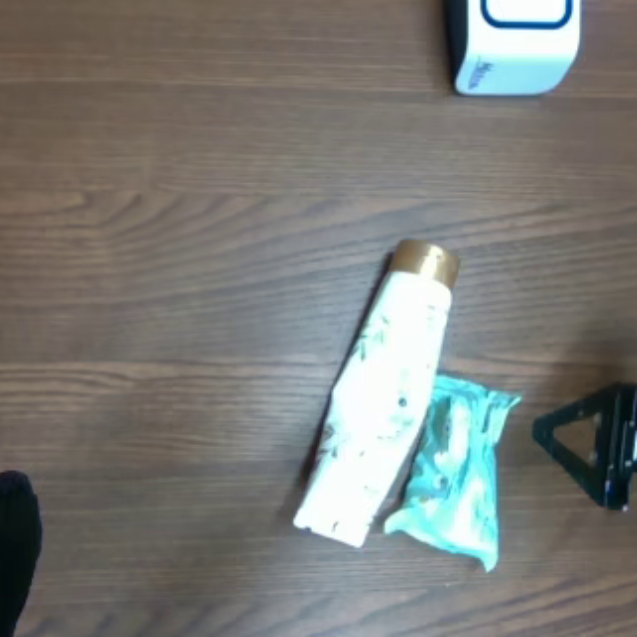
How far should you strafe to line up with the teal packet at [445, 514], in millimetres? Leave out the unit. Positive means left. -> -53
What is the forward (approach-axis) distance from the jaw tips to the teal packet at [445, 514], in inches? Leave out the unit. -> 9.6
